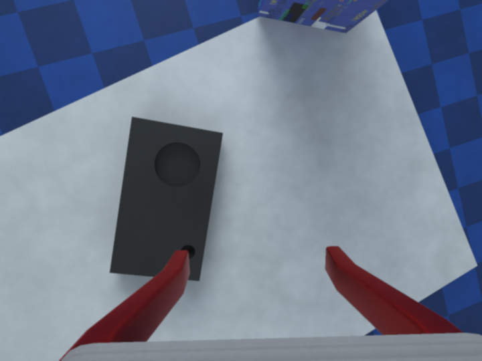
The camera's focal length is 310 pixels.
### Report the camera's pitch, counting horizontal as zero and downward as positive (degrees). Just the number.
79

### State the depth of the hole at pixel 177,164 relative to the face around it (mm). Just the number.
8

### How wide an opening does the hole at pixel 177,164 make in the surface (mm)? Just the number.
39

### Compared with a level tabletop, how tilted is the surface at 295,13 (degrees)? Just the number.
90

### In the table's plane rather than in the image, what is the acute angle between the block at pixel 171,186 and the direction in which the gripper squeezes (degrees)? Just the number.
79

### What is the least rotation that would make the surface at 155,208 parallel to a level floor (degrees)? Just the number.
0

